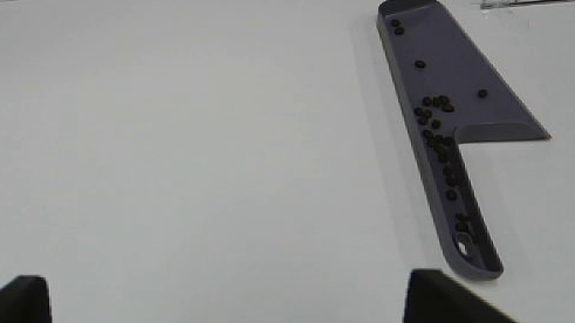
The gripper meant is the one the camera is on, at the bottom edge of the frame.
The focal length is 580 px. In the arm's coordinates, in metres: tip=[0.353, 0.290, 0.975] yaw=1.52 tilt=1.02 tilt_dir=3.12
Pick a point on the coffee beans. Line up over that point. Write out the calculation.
Coffee beans: at (436, 123)
Where the gripper would land: below the picture
Offset right in the picture ~ 0.170 m
Offset up in the picture ~ 0.270 m
Picture right, in the arm's axes = (cos(yaw), sin(yaw)) = (cos(1.52), sin(1.52)) = (0.051, 0.999)
Picture up, in the arm's axes = (-sin(yaw), cos(yaw)) = (-0.999, 0.051)
Move = offset right * picture right + offset up * picture up = 0.170 * (0.051, 0.999) + 0.270 * (-0.999, 0.051) = (-0.261, 0.184) m
Goal = tip + move = (0.353, 0.290) + (-0.261, 0.184) = (0.092, 0.474) m
Length of the move = sqrt((-0.261)**2 + 0.184**2) = 0.319 m
Already lined up (within 0.02 m)? 0.319 >= 0.02, so no
